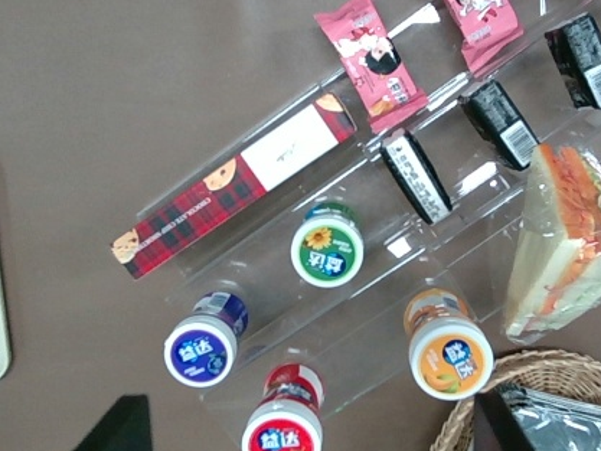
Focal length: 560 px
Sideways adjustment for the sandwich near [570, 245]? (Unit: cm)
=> 14.0 cm right
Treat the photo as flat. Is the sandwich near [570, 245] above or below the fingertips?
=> above
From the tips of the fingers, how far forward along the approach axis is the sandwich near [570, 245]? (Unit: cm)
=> 18.3 cm
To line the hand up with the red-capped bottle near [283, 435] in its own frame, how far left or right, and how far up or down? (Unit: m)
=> 0.039 m left, 0.130 m down
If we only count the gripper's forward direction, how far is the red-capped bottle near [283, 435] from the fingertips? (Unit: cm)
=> 20.9 cm
